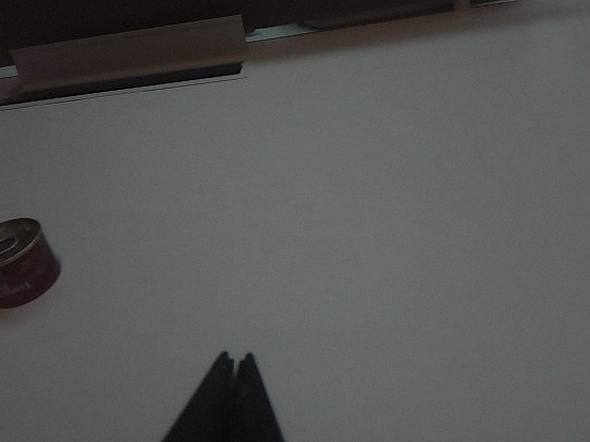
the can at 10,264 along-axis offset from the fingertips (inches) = 7
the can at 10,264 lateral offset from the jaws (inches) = 7 to the left
